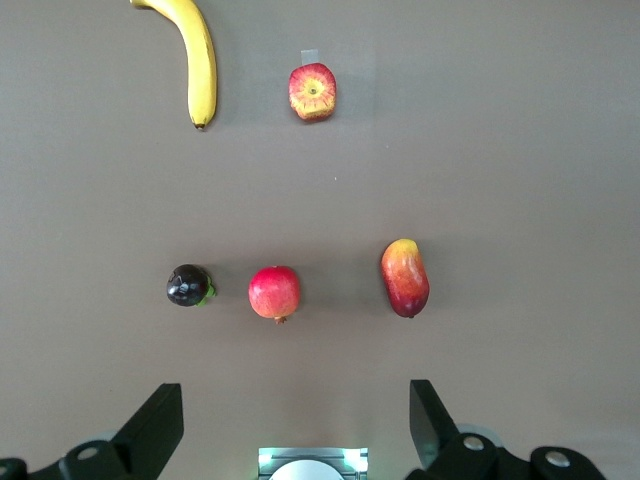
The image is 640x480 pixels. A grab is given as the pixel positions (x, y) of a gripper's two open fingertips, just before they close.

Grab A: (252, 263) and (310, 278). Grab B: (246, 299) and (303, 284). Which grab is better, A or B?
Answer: B

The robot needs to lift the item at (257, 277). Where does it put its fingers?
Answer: [[246, 282], [303, 300]]

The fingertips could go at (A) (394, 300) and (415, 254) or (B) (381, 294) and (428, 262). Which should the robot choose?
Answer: B

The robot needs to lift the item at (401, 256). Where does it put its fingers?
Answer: [[378, 286], [430, 270]]

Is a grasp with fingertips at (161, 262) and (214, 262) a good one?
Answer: No

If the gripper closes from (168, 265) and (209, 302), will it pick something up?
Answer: Yes

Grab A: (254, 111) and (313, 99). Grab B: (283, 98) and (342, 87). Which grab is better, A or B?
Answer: B

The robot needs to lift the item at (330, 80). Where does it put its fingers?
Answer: [[283, 96], [342, 90]]

